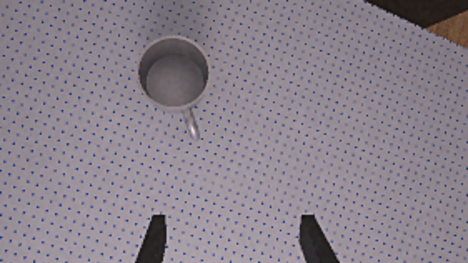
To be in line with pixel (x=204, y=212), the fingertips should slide 2cm to the left.
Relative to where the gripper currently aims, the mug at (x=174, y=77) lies 6cm to the left and 2cm up.
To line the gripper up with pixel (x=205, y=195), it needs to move 2cm to the left.
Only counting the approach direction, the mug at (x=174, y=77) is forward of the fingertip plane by 26cm.
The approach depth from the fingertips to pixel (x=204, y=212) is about 20cm.
